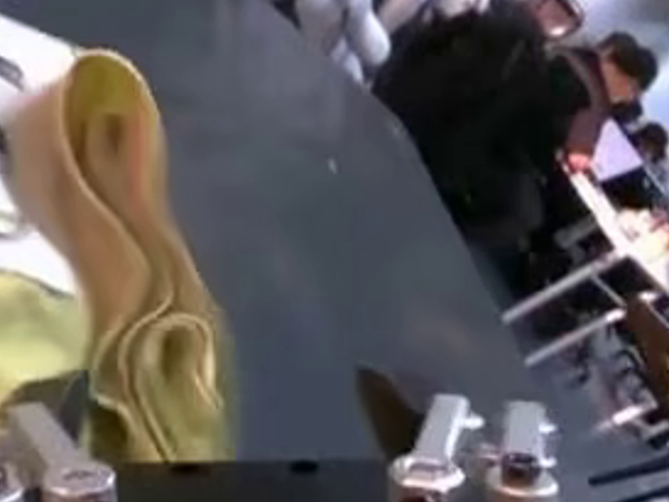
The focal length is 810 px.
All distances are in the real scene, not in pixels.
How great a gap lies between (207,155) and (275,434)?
0.524 ft

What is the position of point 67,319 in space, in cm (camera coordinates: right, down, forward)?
(-8.9, 2.3, 26.0)

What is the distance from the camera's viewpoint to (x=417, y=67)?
321.2 cm

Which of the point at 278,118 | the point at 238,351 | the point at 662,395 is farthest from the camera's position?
the point at 278,118

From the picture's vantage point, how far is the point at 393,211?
667mm

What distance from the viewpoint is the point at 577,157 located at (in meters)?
3.438

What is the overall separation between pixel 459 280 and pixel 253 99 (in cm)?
27.7

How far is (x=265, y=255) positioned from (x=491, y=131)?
287.2 centimetres

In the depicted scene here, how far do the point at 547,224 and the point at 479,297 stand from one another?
3.277m

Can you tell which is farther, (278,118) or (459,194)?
(459,194)

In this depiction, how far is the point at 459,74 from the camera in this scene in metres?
3.133

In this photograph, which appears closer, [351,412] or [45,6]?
[45,6]

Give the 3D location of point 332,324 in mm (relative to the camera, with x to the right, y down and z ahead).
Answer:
(-3, 39, 445)

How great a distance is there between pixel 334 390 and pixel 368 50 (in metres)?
1.691

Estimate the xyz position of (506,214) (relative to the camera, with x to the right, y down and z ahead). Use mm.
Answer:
(693, -159, 3506)

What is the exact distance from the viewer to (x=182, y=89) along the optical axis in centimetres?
44.1

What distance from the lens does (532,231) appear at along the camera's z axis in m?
3.810

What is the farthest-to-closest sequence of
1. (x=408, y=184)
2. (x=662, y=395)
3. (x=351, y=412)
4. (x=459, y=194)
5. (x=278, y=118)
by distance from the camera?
(x=459, y=194), (x=408, y=184), (x=278, y=118), (x=351, y=412), (x=662, y=395)

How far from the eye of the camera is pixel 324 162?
23.19 inches

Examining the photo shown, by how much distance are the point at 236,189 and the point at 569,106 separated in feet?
9.823

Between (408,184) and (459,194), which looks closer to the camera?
(408,184)

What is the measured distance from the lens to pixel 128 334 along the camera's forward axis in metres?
0.267

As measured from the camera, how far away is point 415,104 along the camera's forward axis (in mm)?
3212
